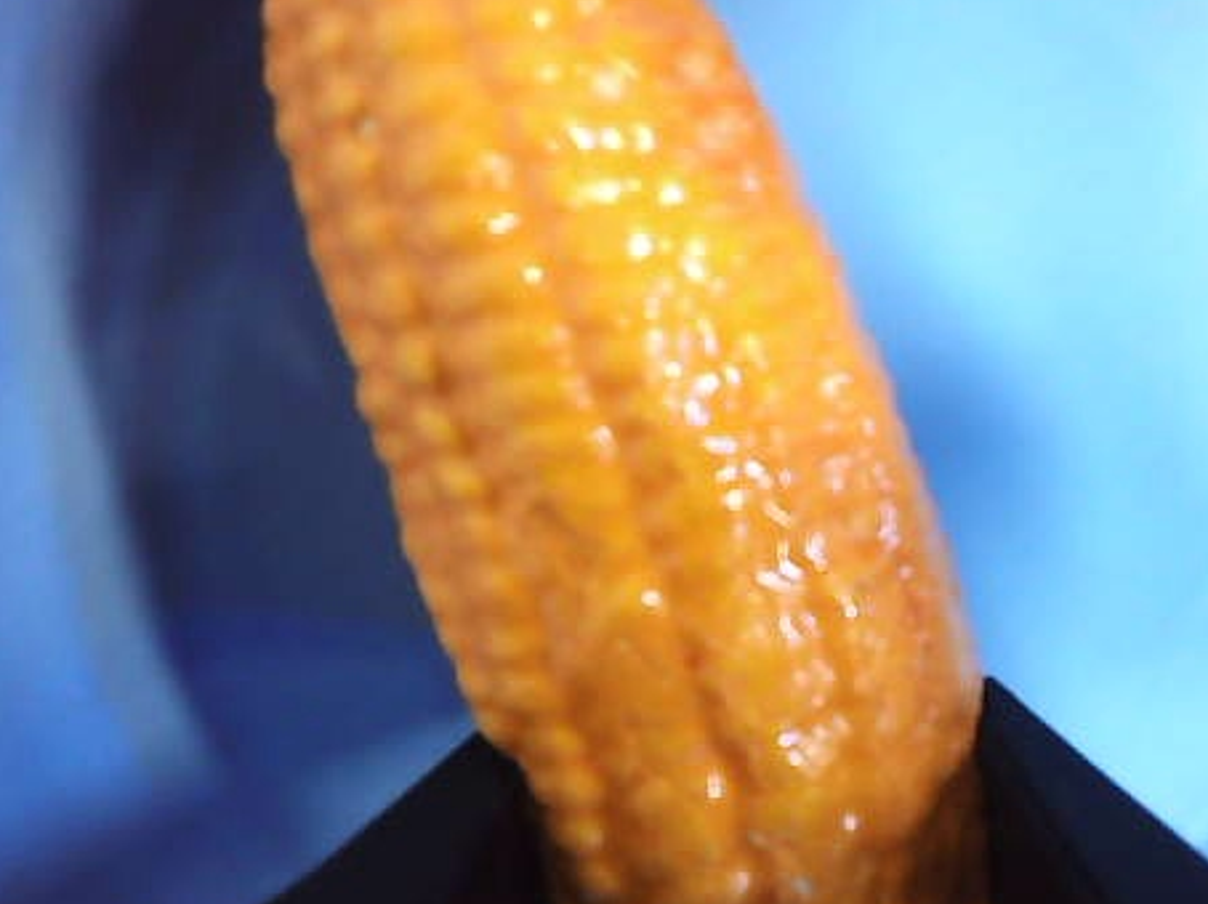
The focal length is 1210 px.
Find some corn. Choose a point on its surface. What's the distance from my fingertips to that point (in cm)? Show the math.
Where the fingertips would meet: at (777, 716), depth ≈ 12.3 cm
Corn: at (674, 543), depth ≈ 8.5 cm
Forward = object depth - fingertip depth = 8.5 - 12.3 = -3.8 cm
Right of the fingertips ≈ -0.8 cm
Down from the fingertips ≈ -2.1 cm
Distance = √(forward² + right² + down²) = √((-3.8)² + (-0.8)² + (-2.1)²) = 4.4 cm
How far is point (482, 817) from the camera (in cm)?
9.3
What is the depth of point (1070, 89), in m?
0.16
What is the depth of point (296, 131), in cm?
9.1
